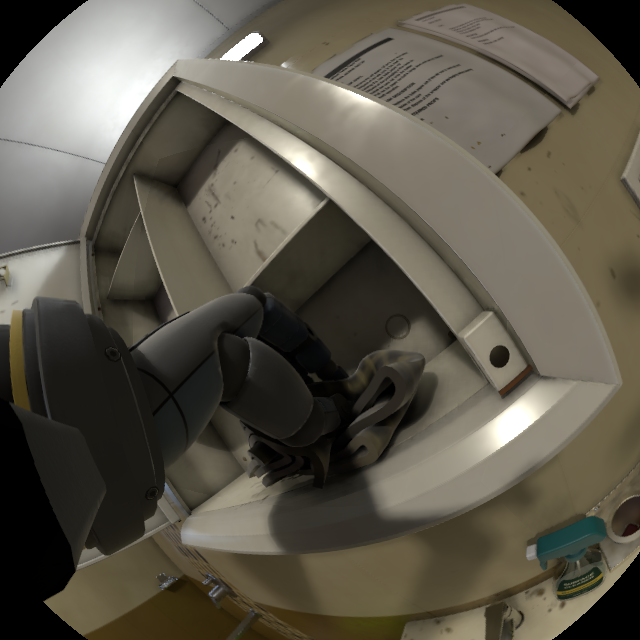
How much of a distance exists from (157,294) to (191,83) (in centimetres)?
32.3

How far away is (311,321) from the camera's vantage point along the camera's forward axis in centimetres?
22.4

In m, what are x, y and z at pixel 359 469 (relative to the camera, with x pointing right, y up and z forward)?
(0.017, -0.065, 0.088)

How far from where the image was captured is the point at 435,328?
17.9 cm

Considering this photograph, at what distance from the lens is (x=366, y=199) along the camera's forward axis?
0.086m

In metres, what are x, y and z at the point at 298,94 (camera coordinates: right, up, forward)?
(-0.010, 0.100, 0.072)

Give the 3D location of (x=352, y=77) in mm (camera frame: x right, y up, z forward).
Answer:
(42, 311, 190)

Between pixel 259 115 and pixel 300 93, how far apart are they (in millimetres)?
54

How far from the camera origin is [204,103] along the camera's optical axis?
13.3cm

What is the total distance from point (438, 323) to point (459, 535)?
26.1 centimetres

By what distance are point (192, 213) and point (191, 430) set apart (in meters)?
0.348

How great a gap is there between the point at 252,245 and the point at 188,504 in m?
0.307

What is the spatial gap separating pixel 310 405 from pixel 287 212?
20.7 cm

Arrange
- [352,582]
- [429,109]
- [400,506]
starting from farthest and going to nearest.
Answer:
[352,582] → [429,109] → [400,506]

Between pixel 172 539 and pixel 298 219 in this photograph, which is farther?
pixel 172 539

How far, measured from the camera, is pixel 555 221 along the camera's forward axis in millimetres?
128

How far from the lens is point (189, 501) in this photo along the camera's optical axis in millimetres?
186

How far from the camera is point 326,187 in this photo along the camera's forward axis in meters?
0.092

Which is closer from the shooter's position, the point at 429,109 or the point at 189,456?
the point at 429,109

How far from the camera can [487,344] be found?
0.061m

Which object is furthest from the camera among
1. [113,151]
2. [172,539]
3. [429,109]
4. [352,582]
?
[172,539]

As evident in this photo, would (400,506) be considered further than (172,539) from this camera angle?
No

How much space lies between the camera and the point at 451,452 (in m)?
0.062
